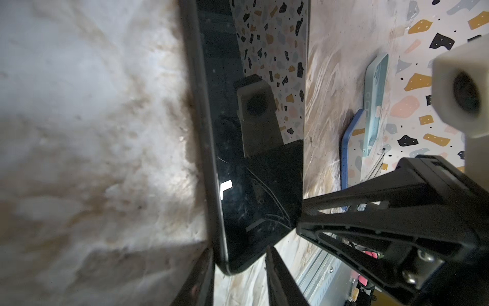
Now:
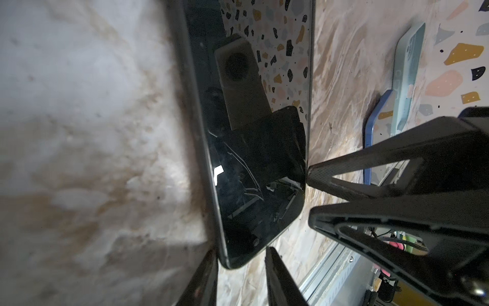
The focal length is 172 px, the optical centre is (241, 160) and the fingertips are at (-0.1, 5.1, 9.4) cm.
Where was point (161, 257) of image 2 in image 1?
[139, 272]
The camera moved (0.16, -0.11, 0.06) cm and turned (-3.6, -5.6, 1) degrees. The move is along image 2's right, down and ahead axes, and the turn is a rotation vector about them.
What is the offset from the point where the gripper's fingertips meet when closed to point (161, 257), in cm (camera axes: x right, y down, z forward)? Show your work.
Match in image 1: (139, 272)
Lens distortion: small
Without the rotation = (139, 272) rotated by (3.6, 5.6, -1) degrees = (165, 254)
Parallax in x = 165 - 161 = 4 px, too small to triangulate
Depth ≈ 7.7 cm
Right of the camera ≈ -3.6 cm
Down from the camera ≈ 4.0 cm
From the fingertips = (right, down, depth) - fingertips = (-3.6, 4.0, 7.7) - (-0.1, 5.1, 9.4) = (-3.5, -1.1, -1.7) cm
Between the fingers? maybe
